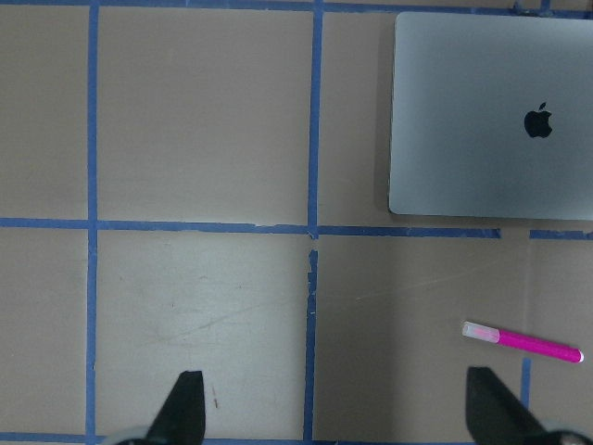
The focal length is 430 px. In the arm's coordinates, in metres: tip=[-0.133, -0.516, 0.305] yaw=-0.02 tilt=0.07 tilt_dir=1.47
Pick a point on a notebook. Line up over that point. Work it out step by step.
Notebook: pixel (493, 111)
Spot straight below the gripper: (309, 267)
Gap right in the image ≈ 0.200 m
Gap up in the image ≈ 0.165 m
Image right, in the arm's axes = (cos(yaw), sin(yaw)) = (cos(-0.02), sin(-0.02)) = (1.000, -0.020)
Image up, in the arm's axes = (-sin(yaw), cos(yaw)) = (0.020, 1.000)
Move = gap right × image right + gap up × image up = 0.200 × (1.000, -0.020) + 0.165 × (0.020, 1.000) = (0.203, 0.161) m
Target = tip + move = (-0.133, -0.516) + (0.203, 0.161) = (0.070, -0.355) m
Distance to move = √(0.203² + 0.161²) = 0.259 m
Lined up to begin with (within 0.02 m)? 0.259 ≥ 0.02, so no
